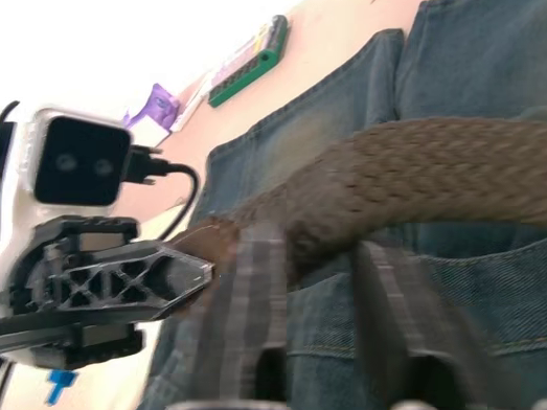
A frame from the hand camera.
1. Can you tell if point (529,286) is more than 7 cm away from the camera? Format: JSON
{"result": true}
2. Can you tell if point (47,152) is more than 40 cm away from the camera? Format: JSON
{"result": false}
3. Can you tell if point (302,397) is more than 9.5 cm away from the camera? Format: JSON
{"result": true}
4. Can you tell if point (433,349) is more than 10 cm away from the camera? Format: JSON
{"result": false}
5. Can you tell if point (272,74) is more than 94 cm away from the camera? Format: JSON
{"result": false}
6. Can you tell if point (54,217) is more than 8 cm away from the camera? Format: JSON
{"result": true}
